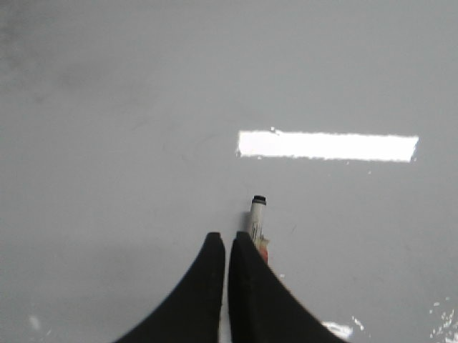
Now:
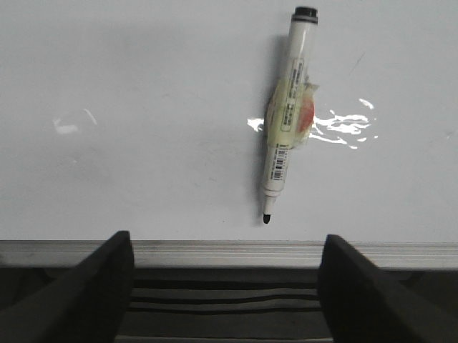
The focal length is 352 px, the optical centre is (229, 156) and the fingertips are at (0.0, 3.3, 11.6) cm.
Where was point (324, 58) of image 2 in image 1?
[272, 225]
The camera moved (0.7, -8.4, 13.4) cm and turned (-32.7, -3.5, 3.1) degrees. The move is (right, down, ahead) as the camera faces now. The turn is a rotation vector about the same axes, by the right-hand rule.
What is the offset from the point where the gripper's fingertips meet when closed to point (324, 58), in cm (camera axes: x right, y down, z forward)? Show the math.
Same point in image 1: (272, 225)
Lens distortion: small
Without the rotation = (272, 225) rotated by (32.7, 3.5, -3.1) degrees = (296, 13)
Disparity in y = 13 - 58 = -45 px
Pixels from centre = 13 - 156 = -143 px
Depth = (focal length * move down - pixels from centre * move ahead) / disparity = (352 * (-8.4) - (-143) * 13.4) / (-45) = (-2956.8 - (-1916.2)) / (-45) = -1040.6 / (-45) = 23.1 cm
Right of the camera = (x - centre x) * depth / focal length = (324 - 229) * 23.1 / 352 = 6.2 cm
Down from the camera = (y - centre y) * depth / focal length = (58 - 156) * 23.1 / 352 = -6.4 cm
Offset = (right, down, depth) - fingertips = (6.2, -6.4, 23.1) - (0.0, 3.3, 11.6) = (6.2, -9.7, 11.5) cm
Is that point where the fingertips would close? no
